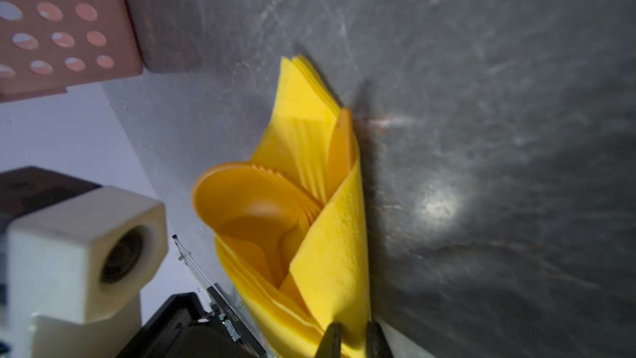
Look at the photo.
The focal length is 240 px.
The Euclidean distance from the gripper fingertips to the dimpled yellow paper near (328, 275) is 3 cm.
